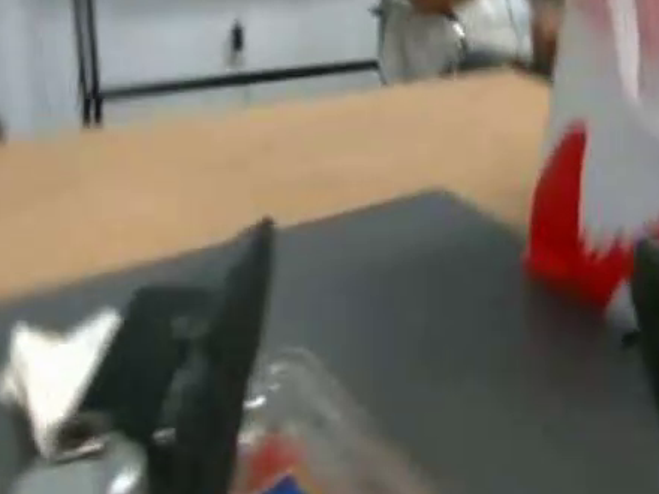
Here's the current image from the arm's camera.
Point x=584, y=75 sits 37.9 centimeters from the camera.
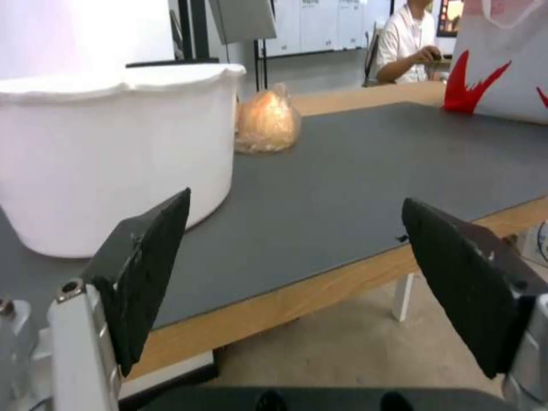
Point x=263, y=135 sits 37.9 centimeters from the camera.
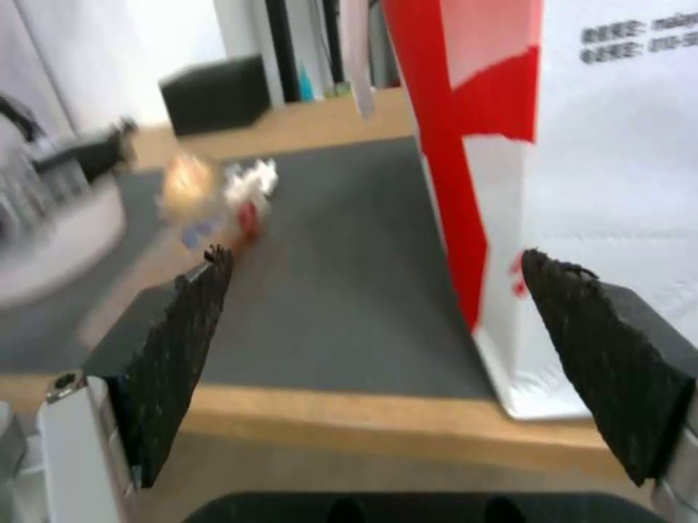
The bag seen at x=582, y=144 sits 16.3 centimeters from the camera.
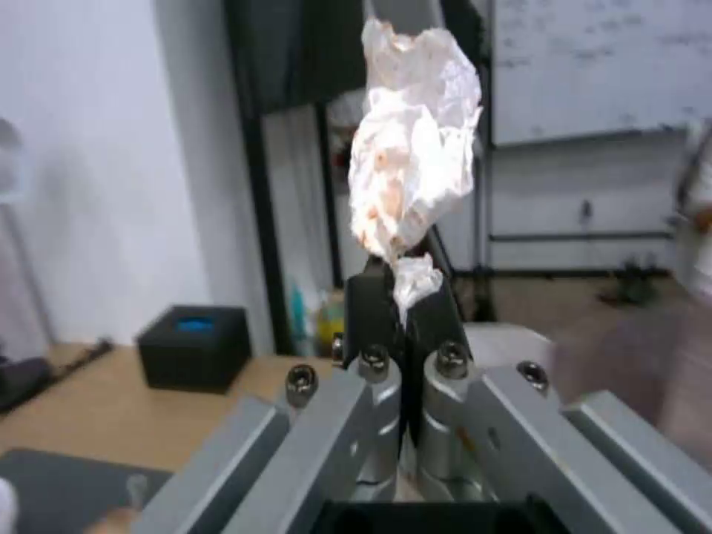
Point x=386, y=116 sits 12.8 centimeters from the camera.
